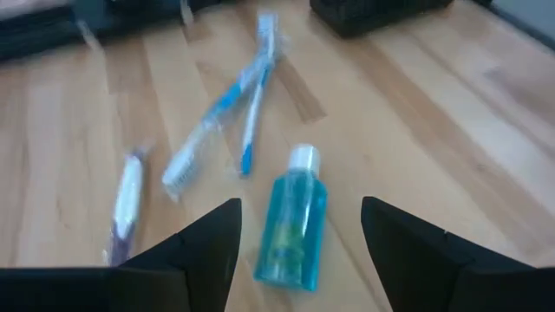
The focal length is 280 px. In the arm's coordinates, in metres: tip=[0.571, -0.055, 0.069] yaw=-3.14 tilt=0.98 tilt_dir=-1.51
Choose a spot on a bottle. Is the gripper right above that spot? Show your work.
Bottle: pixel (293, 220)
Going straight down, the gripper lands at: (307, 254)
Offset right in the picture ≈ -0.007 m
Offset up in the picture ≈ 0.020 m
Picture right, in the arm's axes = (cos(yaw), sin(yaw)) = (cos(-3.14), sin(-3.14)) = (-1.000, -0.002)
Picture up, in the arm's axes = (-sin(yaw), cos(yaw)) = (0.002, -1.000)
Move = offset right × picture right + offset up × picture up = -0.007 × (-1.000, -0.002) + 0.020 × (0.002, -1.000) = (0.007, -0.020) m
Target = tip + move = (0.571, -0.055) + (0.007, -0.020) = (0.578, -0.075) m
Distance to move = √(0.007² + (-0.020)²) = 0.021 m
Lined up (within 0.02 m)? 0.021 ≥ 0.02, so no
